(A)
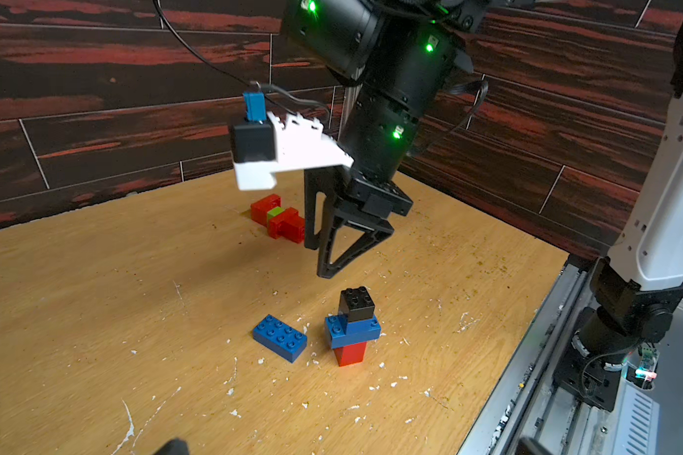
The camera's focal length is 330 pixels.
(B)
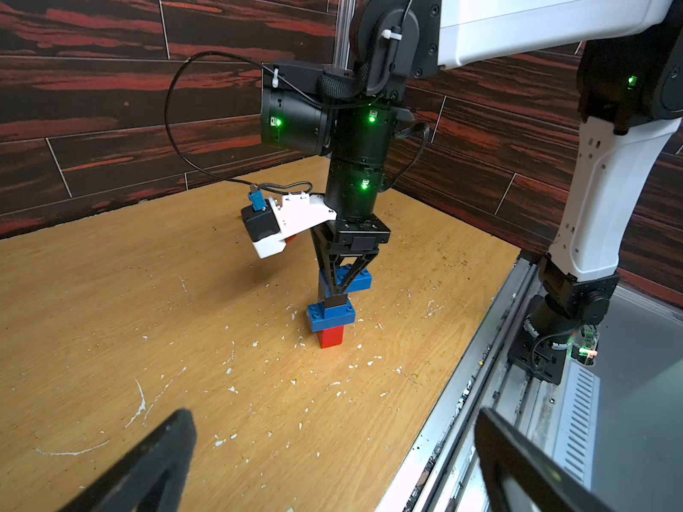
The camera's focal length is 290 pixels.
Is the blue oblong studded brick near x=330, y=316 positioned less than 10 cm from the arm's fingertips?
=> no
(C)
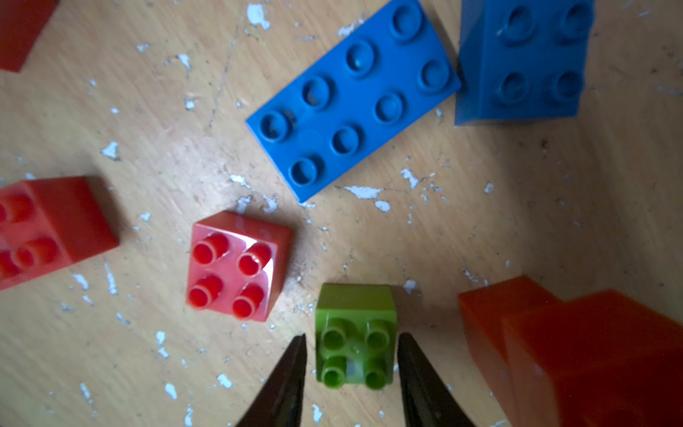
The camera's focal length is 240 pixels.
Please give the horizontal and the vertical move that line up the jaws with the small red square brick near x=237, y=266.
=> left 3.8 cm / up 3.5 cm
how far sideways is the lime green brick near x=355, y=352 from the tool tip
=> right 0.3 cm
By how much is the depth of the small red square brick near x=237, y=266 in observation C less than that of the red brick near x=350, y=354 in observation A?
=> 32.9 cm
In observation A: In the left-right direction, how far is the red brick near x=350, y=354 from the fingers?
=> right 1.0 cm
